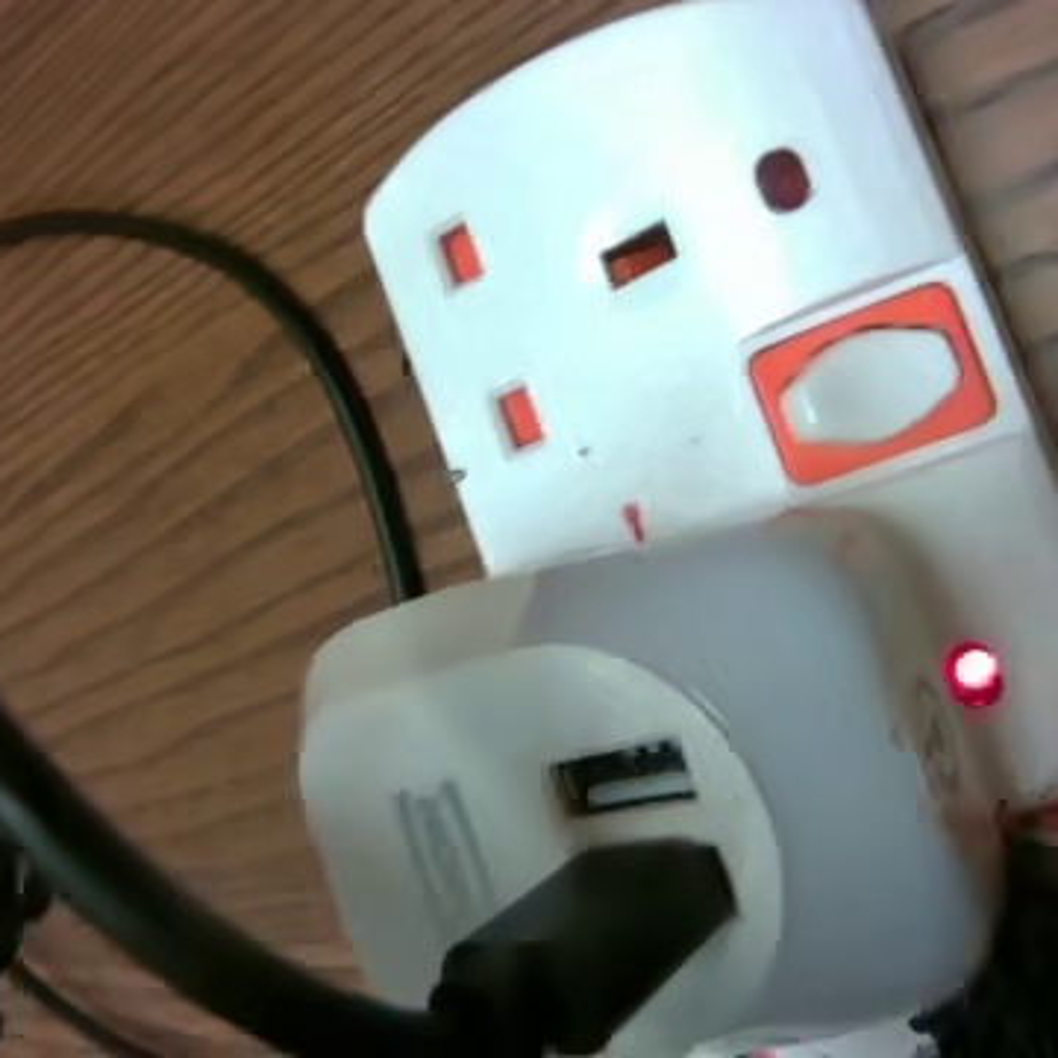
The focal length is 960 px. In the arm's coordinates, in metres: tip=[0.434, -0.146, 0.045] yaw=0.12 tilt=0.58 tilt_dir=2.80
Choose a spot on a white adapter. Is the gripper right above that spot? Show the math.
White adapter: pixel (642, 733)
Going straight down, the gripper lands at: (483, 875)
Gap right in the image ~ 0.018 m
Gap up in the image ~ 0.020 m
Image right, in the arm's axes = (cos(yaw), sin(yaw)) = (cos(0.12), sin(0.12)) = (0.993, 0.120)
Image up, in the arm's axes = (-sin(yaw), cos(yaw)) = (-0.120, 0.993)
Move = gap right * image right + gap up * image up = 0.018 * (0.993, 0.120) + 0.020 * (-0.120, 0.993) = (0.015, 0.022) m
New position = tip + move = (0.434, -0.146) + (0.015, 0.022) = (0.449, -0.124) m
Length of the move = sqrt(0.015**2 + 0.022**2) = 0.027 m
Lined up (within 0.02 m)? 0.027 >= 0.02, so no
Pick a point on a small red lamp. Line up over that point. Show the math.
Small red lamp: pixel (977, 674)
Going straight down, the gripper lands at: (483, 875)
Gap right in the image ~ 0.040 m
Gap up in the image ~ 0.019 m
Image right, in the arm's axes = (cos(yaw), sin(yaw)) = (cos(0.12), sin(0.12)) = (0.993, 0.120)
Image up, in the arm's axes = (-sin(yaw), cos(yaw)) = (-0.120, 0.993)
Move = gap right * image right + gap up * image up = 0.040 * (0.993, 0.120) + 0.019 * (-0.120, 0.993) = (0.037, 0.024) m
New position = tip + move = (0.434, -0.146) + (0.037, 0.024) = (0.471, -0.122) m
Length of the move = sqrt(0.037**2 + 0.024**2) = 0.044 m
Lined up before the move (within 0.02 m)? 0.044 >= 0.02, so no
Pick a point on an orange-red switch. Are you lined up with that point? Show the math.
Orange-red switch: pixel (868, 374)
Going straight down, the gripper lands at: (483, 875)
Gap right in the image ~ 0.027 m
Gap up in the image ~ 0.049 m
Image right, in the arm's axes = (cos(yaw), sin(yaw)) = (cos(0.12), sin(0.12)) = (0.993, 0.120)
Image up, in the arm's axes = (-sin(yaw), cos(yaw)) = (-0.120, 0.993)
Move = gap right * image right + gap up * image up = 0.027 * (0.993, 0.120) + 0.049 * (-0.120, 0.993) = (0.021, 0.052) m
New position = tip + move = (0.434, -0.146) + (0.021, 0.052) = (0.455, -0.094) m
Length of the move = sqrt(0.021**2 + 0.052**2) = 0.056 m
Lined up (within 0.02 m)? 0.056 >= 0.02, so no
